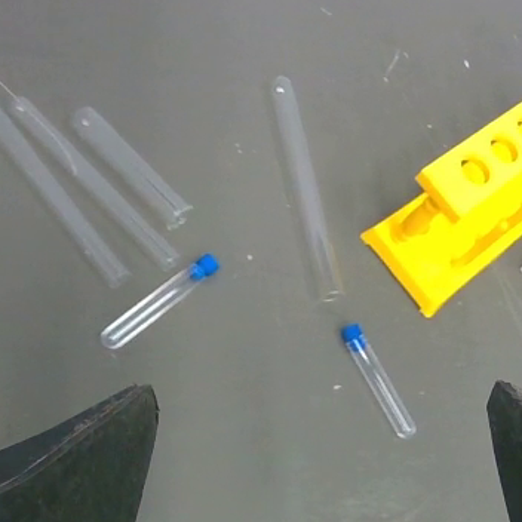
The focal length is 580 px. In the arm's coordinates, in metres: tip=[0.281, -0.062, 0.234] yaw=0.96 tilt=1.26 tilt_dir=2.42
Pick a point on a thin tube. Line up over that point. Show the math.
Thin tube: pixel (326, 279)
Where the gripper would land: (207, 482)
Gap right in the picture ≈ 0.074 m
Gap up in the picture ≈ 0.142 m
Picture right, in the arm's axes = (cos(yaw), sin(yaw)) = (cos(0.96), sin(0.96)) = (0.574, 0.819)
Picture up, in the arm's axes = (-sin(yaw), cos(yaw)) = (-0.819, 0.574)
Move = gap right × picture right + gap up × picture up = 0.074 × (0.574, 0.819) + 0.142 × (-0.819, 0.574) = (-0.074, 0.142) m
Target = tip + move = (0.281, -0.062) + (-0.074, 0.142) = (0.207, 0.080) m
Length of the move = √((-0.074)² + 0.142²) = 0.160 m
Already lined up (within 0.02 m)? 0.160 ≥ 0.02, so no
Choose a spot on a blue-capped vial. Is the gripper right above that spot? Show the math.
Blue-capped vial: pixel (149, 309)
Where the gripper would land: (207, 482)
Gap right in the picture ≈ -0.044 m
Gap up in the picture ≈ 0.103 m
Picture right, in the arm's axes = (cos(yaw), sin(yaw)) = (cos(0.96), sin(0.96)) = (0.574, 0.819)
Picture up, in the arm's axes = (-sin(yaw), cos(yaw)) = (-0.819, 0.574)
Move = gap right × picture right + gap up × picture up = -0.044 × (0.574, 0.819) + 0.103 × (-0.819, 0.574) = (-0.110, 0.023) m
Target = tip + move = (0.281, -0.062) + (-0.110, 0.023) = (0.171, -0.039) m
Length of the move = √((-0.110)² + 0.023²) = 0.112 m
Lined up (within 0.02 m)? 0.112 ≥ 0.02, so no
